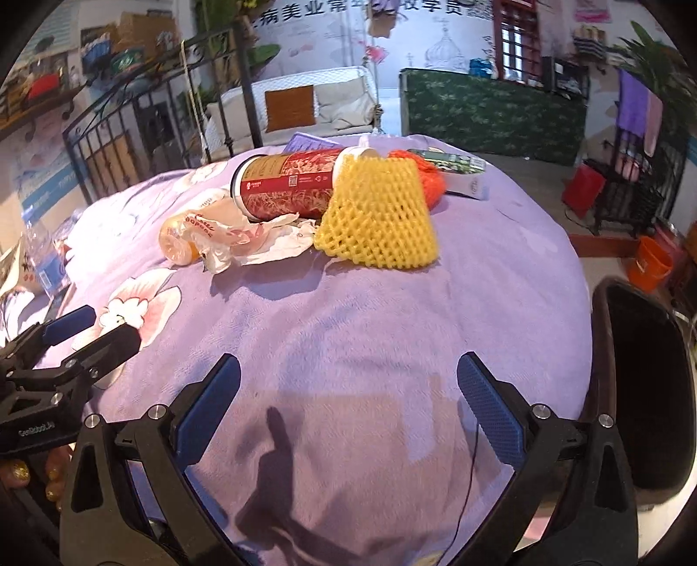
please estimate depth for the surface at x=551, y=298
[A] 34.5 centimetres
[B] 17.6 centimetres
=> B
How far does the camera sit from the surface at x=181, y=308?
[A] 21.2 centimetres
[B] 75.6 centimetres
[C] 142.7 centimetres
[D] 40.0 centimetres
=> A
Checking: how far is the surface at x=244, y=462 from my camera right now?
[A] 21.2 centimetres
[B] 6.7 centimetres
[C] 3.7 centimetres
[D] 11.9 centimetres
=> D
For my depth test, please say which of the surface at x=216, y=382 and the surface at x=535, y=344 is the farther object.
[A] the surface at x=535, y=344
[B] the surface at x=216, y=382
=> A
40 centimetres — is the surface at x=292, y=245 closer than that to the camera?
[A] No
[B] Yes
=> B
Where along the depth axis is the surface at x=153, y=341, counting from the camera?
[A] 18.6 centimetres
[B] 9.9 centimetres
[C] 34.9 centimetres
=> A
